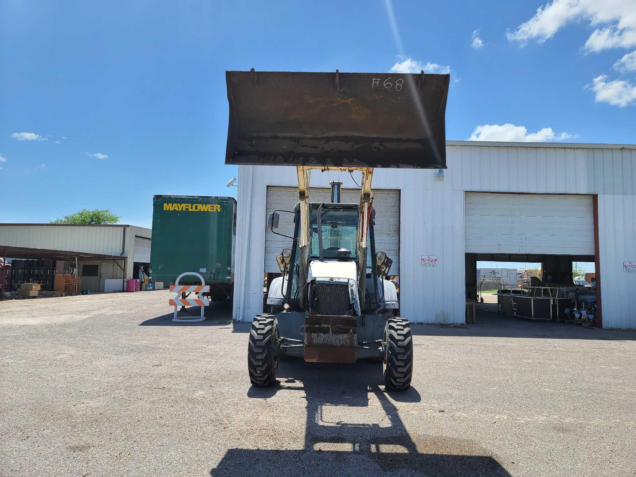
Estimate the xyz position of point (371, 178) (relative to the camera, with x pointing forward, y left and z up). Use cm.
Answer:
(504, -67, 76)

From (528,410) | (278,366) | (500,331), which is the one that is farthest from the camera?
(500,331)

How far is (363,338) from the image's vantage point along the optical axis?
5.87m

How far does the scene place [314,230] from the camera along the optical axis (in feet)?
22.9

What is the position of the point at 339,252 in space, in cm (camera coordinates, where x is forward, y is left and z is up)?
(662, -35, -22)

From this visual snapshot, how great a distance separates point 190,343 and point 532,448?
23.6 ft

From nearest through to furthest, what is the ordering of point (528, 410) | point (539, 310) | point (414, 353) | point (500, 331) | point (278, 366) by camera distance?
1. point (528, 410)
2. point (278, 366)
3. point (414, 353)
4. point (500, 331)
5. point (539, 310)

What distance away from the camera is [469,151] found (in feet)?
45.5

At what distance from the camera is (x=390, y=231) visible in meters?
13.8

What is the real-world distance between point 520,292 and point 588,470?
17.4 m

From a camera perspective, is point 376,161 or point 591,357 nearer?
point 376,161

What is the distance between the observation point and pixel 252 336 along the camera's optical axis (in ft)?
17.7

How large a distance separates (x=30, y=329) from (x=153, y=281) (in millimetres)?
3643

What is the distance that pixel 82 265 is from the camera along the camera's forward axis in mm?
30062

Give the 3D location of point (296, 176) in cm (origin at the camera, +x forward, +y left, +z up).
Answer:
(1350, 73, 208)

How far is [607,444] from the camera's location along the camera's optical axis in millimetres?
4070

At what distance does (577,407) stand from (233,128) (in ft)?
18.3

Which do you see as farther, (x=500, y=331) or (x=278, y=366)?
(x=500, y=331)

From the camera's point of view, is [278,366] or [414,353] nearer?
[278,366]

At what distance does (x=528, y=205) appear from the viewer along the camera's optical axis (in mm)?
14172

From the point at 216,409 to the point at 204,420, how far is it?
0.36m

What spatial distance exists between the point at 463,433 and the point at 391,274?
9.49 meters

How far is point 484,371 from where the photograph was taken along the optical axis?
7145mm
